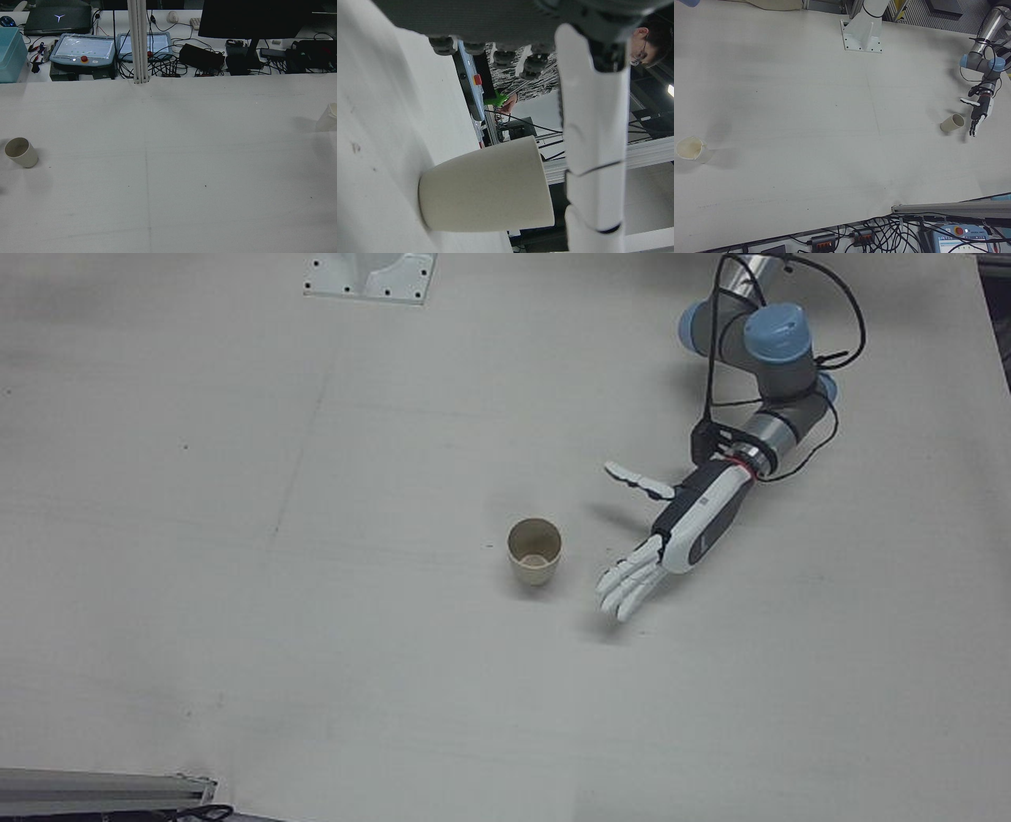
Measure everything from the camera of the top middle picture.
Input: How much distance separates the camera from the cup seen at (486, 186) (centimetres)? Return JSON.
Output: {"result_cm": 22.0}
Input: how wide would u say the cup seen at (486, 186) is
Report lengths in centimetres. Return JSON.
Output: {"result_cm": 6.5}
